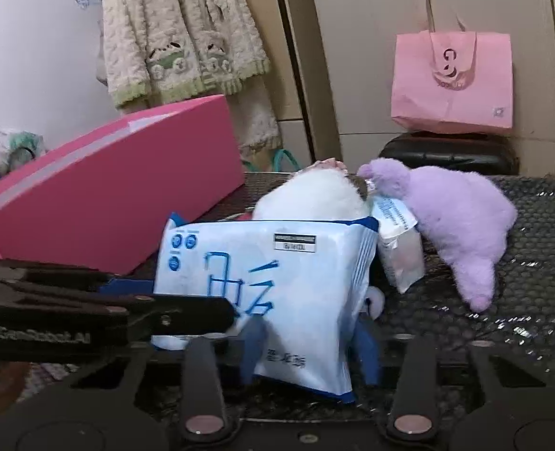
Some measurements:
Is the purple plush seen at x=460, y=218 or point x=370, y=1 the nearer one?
the purple plush seen at x=460, y=218
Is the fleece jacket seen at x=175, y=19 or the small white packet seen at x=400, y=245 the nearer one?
the small white packet
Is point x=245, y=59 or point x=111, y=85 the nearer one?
point x=111, y=85
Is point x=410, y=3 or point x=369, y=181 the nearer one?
point x=369, y=181
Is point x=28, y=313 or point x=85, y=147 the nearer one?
point x=28, y=313
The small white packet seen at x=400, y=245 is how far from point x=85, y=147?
42.9 cm
